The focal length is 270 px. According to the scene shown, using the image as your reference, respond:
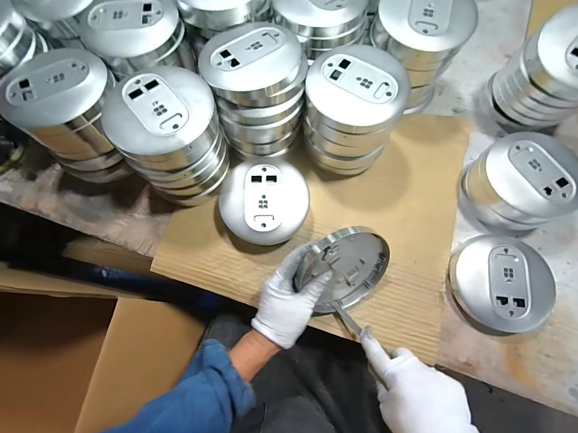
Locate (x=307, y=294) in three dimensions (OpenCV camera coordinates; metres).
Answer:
(0.023, 0.099, 0.339)

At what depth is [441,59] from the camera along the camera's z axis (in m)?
0.425

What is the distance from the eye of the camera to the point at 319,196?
18.09 inches

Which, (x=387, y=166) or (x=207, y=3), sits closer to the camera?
(x=207, y=3)

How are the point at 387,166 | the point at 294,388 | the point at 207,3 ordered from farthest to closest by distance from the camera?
the point at 387,166, the point at 294,388, the point at 207,3

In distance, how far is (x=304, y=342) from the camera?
47.1cm

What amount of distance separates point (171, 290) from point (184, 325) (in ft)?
0.926

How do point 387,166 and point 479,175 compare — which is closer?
point 479,175

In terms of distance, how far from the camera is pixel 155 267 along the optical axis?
1.385 feet

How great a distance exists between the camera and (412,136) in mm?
494

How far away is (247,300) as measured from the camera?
0.410m

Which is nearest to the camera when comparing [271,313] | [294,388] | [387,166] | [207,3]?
[271,313]

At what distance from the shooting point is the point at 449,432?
0.836 ft

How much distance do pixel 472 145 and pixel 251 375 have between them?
1.720ft

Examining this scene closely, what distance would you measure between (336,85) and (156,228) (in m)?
0.351

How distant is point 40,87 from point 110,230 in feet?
0.696

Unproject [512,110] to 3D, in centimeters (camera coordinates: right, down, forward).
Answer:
(38.5, -18.2, 48.9)

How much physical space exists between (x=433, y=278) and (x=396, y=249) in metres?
0.069

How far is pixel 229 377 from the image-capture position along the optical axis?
294 millimetres

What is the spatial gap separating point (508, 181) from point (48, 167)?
29.25 inches

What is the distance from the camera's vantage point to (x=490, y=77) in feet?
1.779

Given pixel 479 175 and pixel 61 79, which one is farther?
pixel 479 175

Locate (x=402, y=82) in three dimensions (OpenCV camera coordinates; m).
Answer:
(0.145, -0.172, 0.361)
